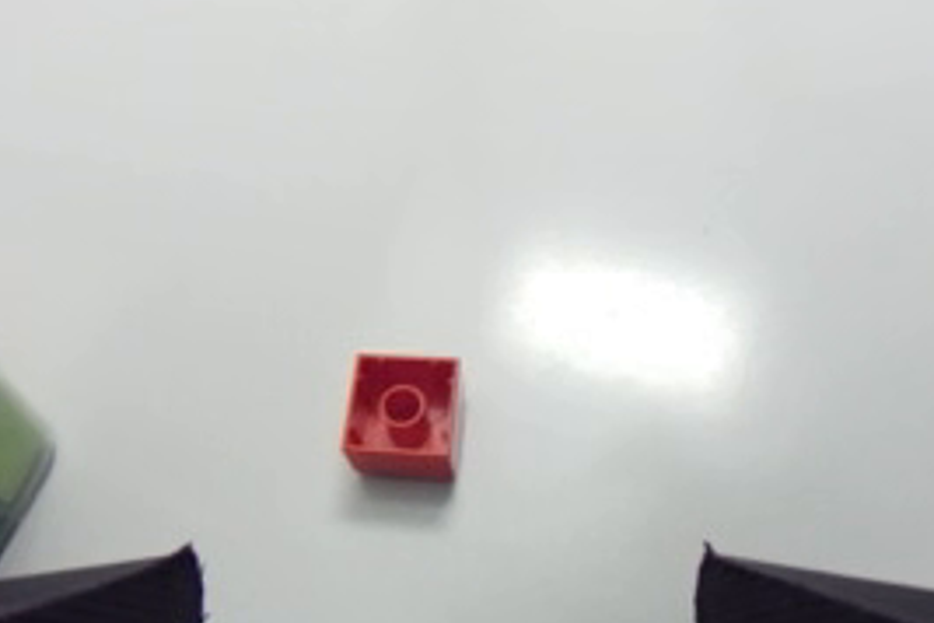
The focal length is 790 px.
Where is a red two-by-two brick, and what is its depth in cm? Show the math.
Position in the image: (397, 439)
Opposite edges: (348, 415), (456, 420)
Size in the image = √((456 - 348)² + (420 - 415)²) = 108 px
Real size ≈ 3.3 cm
Distance = focal length × real size / size in the image = 790 × 3.3 / 108 = 24.1 cm
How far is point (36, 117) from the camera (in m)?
0.347
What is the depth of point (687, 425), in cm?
24.2
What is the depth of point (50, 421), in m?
0.266
